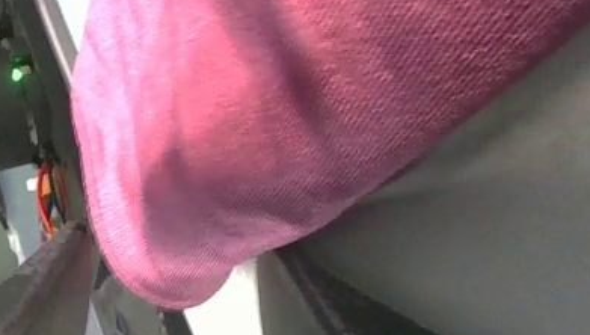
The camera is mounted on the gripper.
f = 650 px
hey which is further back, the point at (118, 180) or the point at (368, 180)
Seen from the camera, of the point at (118, 180) and the point at (368, 180) the further one is the point at (118, 180).
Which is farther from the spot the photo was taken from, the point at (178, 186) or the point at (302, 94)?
Measured from the camera, the farther of the point at (178, 186) and the point at (302, 94) is the point at (178, 186).
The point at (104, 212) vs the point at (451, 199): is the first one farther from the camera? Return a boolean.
True
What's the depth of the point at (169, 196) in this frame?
The camera sees the point at (169, 196) at a depth of 4.6 in.
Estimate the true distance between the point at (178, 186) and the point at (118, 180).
distance from the point at (178, 186) to the point at (118, 180) is roughly 1.0 in
